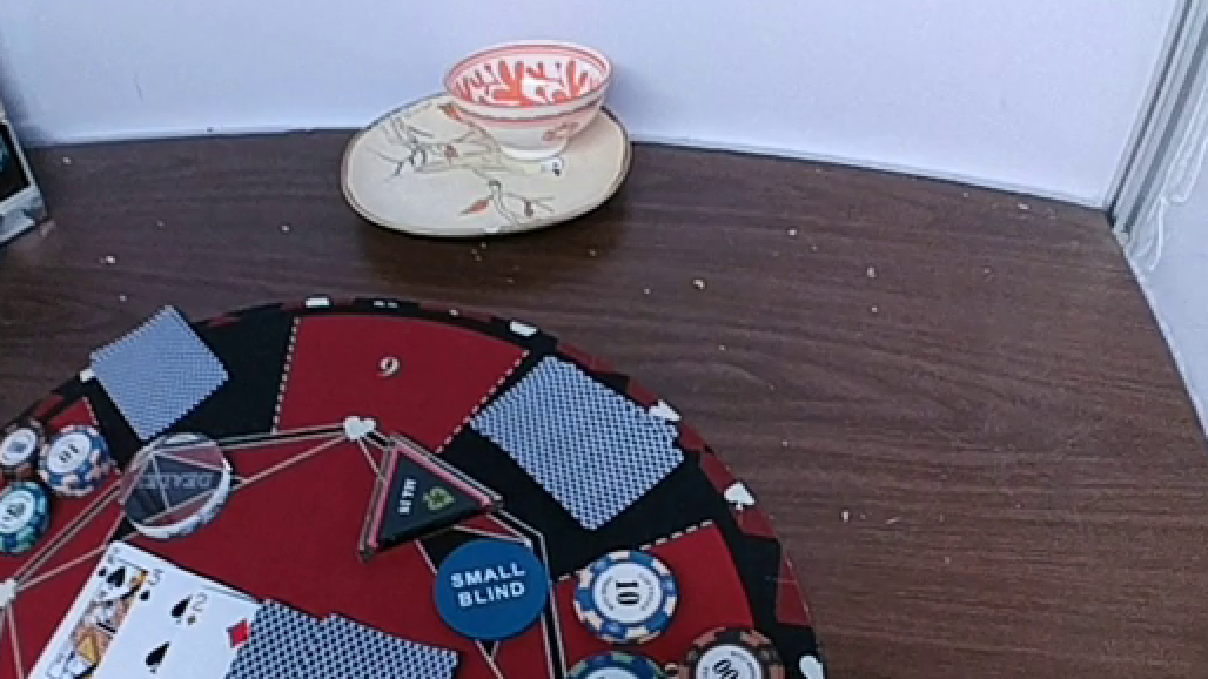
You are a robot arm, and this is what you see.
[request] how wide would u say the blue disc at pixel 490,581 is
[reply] 4.9 centimetres
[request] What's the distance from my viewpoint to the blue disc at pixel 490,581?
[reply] 33.3 centimetres
